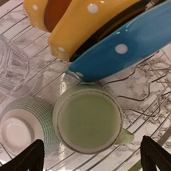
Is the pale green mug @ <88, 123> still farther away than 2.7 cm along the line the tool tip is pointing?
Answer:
Nope
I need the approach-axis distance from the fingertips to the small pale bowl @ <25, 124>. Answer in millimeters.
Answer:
Something like 36 mm.
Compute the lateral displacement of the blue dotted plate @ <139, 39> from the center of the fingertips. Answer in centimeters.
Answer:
That's 2.7 cm to the right.
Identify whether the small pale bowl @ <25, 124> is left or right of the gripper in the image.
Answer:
Left!
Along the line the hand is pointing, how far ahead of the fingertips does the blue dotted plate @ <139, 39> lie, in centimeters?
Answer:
About 0.7 cm.
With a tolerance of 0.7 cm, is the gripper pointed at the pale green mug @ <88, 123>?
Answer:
Nope
